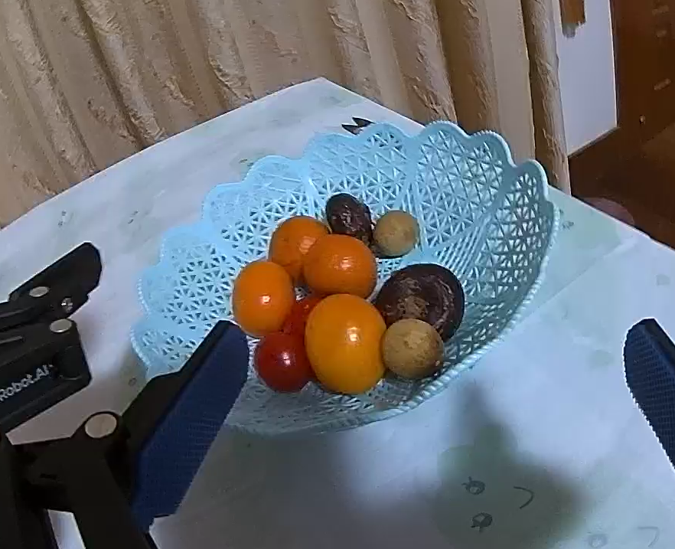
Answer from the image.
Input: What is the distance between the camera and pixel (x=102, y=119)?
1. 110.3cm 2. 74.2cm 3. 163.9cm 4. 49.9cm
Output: 2.
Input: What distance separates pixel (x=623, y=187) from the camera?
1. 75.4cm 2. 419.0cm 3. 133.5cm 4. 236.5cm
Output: 3.
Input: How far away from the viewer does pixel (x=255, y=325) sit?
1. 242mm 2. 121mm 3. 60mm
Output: 1.
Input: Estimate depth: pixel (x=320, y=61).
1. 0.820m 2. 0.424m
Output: 1.
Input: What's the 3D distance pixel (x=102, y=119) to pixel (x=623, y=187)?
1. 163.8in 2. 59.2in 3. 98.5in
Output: 2.
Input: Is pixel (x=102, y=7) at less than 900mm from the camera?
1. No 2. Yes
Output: 2.
